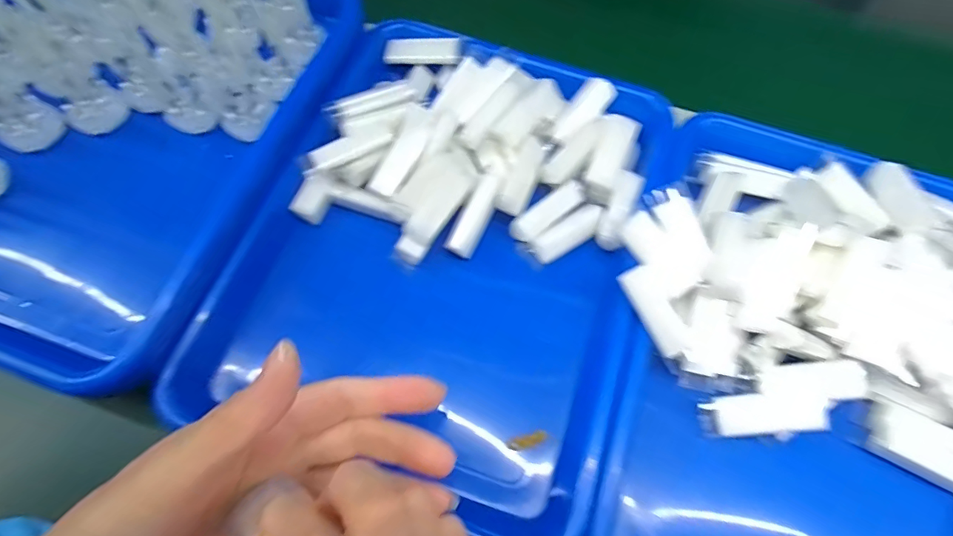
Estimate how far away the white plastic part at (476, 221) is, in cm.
32.8
